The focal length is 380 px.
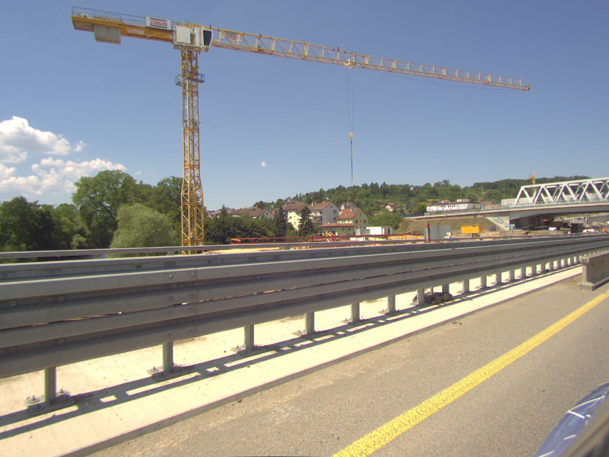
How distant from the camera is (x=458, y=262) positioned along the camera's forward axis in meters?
7.58

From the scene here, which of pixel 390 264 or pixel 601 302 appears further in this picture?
pixel 601 302

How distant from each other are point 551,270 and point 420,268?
8.60m

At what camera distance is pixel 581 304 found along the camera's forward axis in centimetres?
775

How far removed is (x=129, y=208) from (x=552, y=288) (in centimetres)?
6716

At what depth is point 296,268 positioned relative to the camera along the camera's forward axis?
4493mm

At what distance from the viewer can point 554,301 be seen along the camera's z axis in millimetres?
7947

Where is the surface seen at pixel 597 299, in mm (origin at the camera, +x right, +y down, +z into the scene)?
(5954, 1393, 8233)

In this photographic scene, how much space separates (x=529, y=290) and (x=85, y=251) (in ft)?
29.8

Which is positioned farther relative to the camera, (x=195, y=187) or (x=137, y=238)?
(x=137, y=238)

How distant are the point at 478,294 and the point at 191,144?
43.1 metres

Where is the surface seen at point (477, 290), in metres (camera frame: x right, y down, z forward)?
(3.74, 1.30, 8.57)

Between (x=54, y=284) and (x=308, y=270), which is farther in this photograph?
(x=54, y=284)

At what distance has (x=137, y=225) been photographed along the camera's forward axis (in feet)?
202

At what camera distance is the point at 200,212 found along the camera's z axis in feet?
152

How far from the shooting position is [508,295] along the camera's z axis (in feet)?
26.8

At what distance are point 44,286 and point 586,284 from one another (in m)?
32.2

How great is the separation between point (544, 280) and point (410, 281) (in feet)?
20.5

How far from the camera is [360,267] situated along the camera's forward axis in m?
5.46

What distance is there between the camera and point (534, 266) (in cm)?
1215

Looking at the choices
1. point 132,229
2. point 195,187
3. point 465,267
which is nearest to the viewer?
point 465,267

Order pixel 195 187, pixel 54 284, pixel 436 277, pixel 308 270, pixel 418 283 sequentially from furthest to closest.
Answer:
1. pixel 195 187
2. pixel 54 284
3. pixel 436 277
4. pixel 418 283
5. pixel 308 270

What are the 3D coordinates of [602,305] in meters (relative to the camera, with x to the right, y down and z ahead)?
(5.65, 1.42, 7.68)
